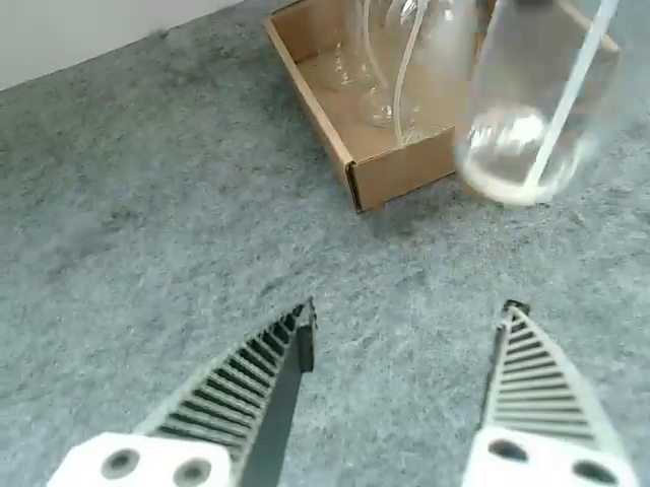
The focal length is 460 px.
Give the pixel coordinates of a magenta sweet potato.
No magenta sweet potato in this image
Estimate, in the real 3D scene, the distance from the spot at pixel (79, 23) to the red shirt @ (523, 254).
No red shirt in view
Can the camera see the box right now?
Yes
